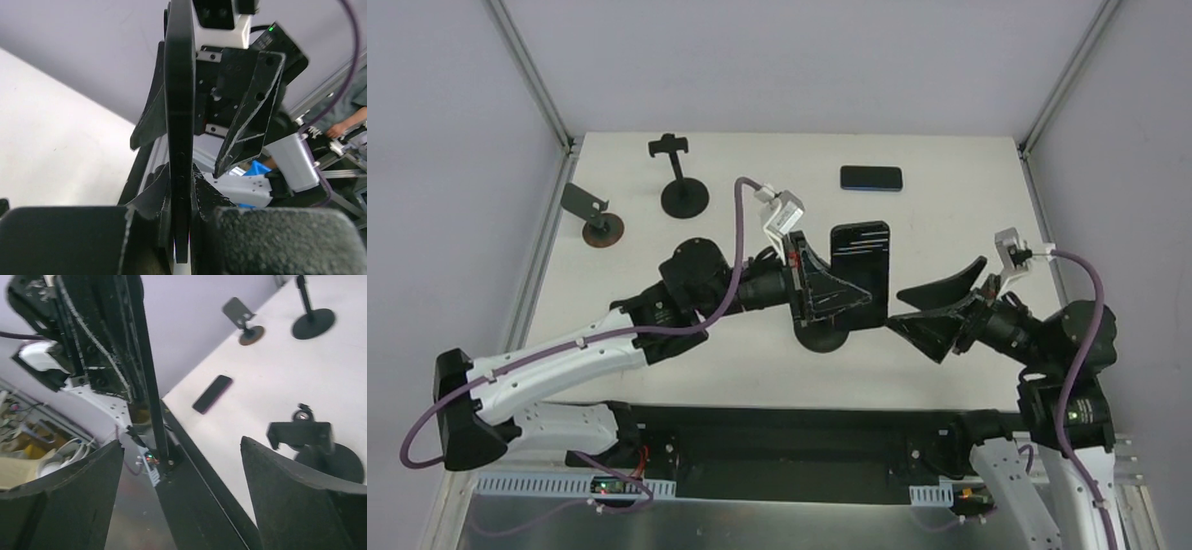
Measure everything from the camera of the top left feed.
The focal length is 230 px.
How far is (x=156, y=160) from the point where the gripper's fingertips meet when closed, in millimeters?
546

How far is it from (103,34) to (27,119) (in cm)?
29.5

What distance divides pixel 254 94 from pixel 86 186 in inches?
17.32

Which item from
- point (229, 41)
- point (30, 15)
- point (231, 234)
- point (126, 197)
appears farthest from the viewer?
point (30, 15)

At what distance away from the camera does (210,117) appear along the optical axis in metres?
0.271

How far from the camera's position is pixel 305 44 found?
56.7cm

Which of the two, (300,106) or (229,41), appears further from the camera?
(300,106)

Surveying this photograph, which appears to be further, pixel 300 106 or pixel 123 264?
pixel 300 106

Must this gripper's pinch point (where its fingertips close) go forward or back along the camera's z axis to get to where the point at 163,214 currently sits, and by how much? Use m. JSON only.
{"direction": "back", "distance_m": 0.080}

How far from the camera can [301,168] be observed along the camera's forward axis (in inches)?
15.82

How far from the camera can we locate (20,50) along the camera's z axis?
65.6 cm

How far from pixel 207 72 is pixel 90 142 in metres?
0.437

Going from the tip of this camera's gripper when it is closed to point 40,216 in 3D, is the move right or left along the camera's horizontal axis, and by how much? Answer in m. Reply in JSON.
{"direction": "left", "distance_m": 0.020}

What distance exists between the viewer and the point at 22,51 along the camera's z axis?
657mm

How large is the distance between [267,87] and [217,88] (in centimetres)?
5.7

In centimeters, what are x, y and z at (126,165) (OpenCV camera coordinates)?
(-15.6, 6.5, 61.0)

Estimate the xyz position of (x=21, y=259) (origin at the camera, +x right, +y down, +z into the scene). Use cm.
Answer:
(-2.2, 1.6, 3.0)

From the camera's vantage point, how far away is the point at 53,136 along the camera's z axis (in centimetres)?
53.6

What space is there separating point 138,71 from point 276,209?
0.688 m

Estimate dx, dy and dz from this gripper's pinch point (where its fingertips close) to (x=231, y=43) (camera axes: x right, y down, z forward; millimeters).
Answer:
(52, -123, 92)

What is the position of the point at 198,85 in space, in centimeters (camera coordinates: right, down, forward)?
(1.6, -6.5, 26.3)

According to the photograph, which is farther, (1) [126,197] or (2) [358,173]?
(2) [358,173]

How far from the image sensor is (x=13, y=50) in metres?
0.657

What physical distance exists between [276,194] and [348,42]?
1.408ft

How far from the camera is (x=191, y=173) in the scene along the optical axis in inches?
3.40

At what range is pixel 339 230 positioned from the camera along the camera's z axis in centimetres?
3.2

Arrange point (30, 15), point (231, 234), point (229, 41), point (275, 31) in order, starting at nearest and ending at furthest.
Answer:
point (231, 234) < point (229, 41) < point (275, 31) < point (30, 15)
